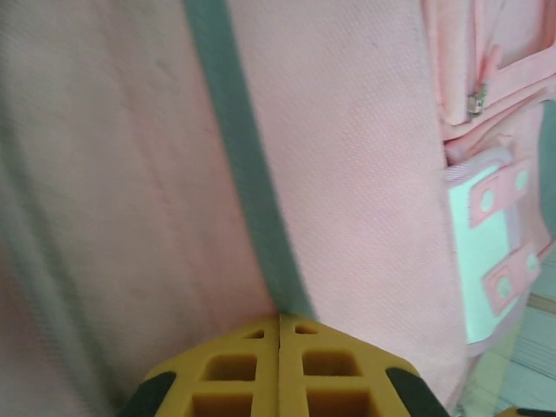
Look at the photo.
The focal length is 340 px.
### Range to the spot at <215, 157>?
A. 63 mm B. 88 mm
B. 88 mm

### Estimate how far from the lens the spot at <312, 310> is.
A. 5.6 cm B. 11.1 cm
B. 11.1 cm

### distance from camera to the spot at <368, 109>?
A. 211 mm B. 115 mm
B. 115 mm

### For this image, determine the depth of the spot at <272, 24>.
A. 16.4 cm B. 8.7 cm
B. 8.7 cm

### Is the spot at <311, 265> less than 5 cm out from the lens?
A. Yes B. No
B. No

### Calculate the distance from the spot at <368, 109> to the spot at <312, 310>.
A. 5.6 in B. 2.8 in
B. 2.8 in

